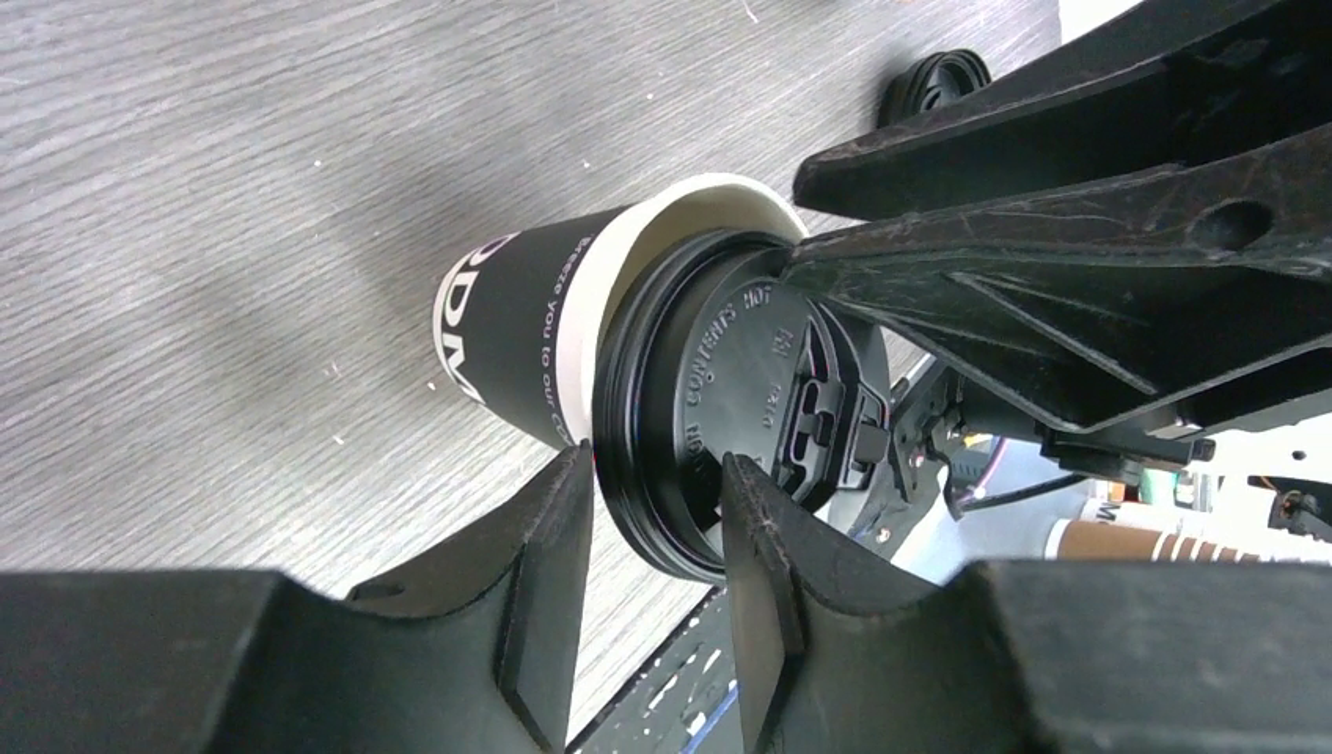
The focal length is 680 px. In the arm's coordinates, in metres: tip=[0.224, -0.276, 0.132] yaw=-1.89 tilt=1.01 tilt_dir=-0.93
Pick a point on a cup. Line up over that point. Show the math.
Cup: at (534, 289)
Spot straight below the gripper: (654, 462)
Offset right in the picture ≈ -0.008 m
Offset up in the picture ≈ 0.038 m
Picture right, in the arm's axes = (cos(yaw), sin(yaw)) = (cos(-1.89), sin(-1.89)) = (-0.314, -0.949)
Picture up, in the arm's axes = (-sin(yaw), cos(yaw)) = (0.949, -0.314)
Move = offset right × picture right + offset up × picture up = -0.008 × (-0.314, -0.949) + 0.038 × (0.949, -0.314) = (0.039, -0.004) m
Goal = tip + move = (0.224, -0.276) + (0.039, -0.004) = (0.263, -0.280) m
Distance to move = √(0.039² + (-0.004)²) = 0.039 m
Lined up already (within 0.02 m)? 0.039 ≥ 0.02, so no
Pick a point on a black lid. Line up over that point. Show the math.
Black lid: at (728, 365)
Spot straight below the gripper: (654, 462)
Offset right in the picture ≈ 0.014 m
Offset up in the picture ≈ 0.021 m
Picture right, in the arm's axes = (cos(yaw), sin(yaw)) = (cos(-1.89), sin(-1.89)) = (-0.314, -0.949)
Picture up, in the arm's axes = (-sin(yaw), cos(yaw)) = (0.949, -0.314)
Move = offset right × picture right + offset up × picture up = 0.014 × (-0.314, -0.949) + 0.021 × (0.949, -0.314) = (0.016, -0.020) m
Goal = tip + move = (0.224, -0.276) + (0.016, -0.020) = (0.240, -0.296) m
Distance to move = √(0.016² + (-0.020)²) = 0.026 m
Lined up already (within 0.02 m)? 0.026 ≥ 0.02, so no
